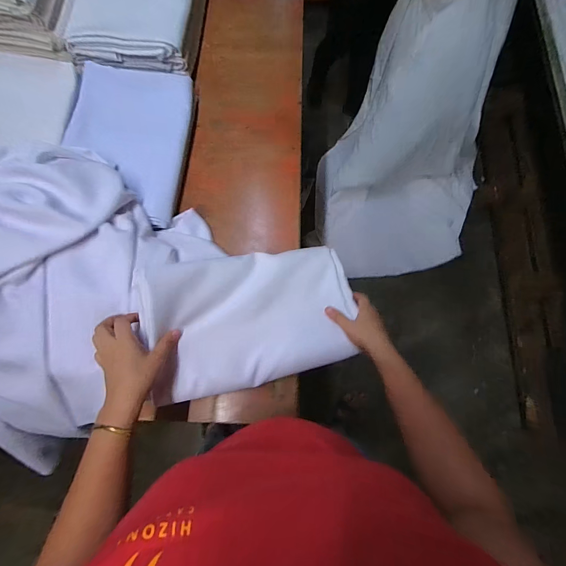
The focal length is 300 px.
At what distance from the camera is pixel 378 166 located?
1.434 m

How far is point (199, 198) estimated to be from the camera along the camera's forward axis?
2.162 feet

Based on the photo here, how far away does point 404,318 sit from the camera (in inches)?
61.32

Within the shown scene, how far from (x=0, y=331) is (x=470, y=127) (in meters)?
1.698

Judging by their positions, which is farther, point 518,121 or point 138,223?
point 518,121

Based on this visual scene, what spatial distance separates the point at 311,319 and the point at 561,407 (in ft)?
4.363

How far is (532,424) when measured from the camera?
1.264 meters

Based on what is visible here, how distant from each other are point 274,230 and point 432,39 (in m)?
1.116

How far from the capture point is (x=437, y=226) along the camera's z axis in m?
1.464

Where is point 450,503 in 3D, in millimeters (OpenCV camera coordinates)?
(213, 280, 380)

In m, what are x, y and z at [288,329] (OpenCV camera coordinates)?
(0.009, 0.083, 0.532)

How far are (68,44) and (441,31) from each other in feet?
4.053

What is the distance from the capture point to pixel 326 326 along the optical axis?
1.796 ft

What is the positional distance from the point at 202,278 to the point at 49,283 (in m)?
0.234

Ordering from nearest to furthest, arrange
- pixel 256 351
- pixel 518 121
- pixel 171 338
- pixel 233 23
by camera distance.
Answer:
pixel 171 338 → pixel 256 351 → pixel 233 23 → pixel 518 121

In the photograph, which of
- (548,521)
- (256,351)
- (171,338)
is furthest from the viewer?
(548,521)

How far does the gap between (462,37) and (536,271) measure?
1091 mm

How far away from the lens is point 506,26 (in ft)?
3.754

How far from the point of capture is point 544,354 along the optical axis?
1.263 metres

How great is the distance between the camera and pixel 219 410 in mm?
551

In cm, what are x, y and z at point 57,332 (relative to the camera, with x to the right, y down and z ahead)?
(-34.6, 7.5, 46.0)

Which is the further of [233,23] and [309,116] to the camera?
[309,116]
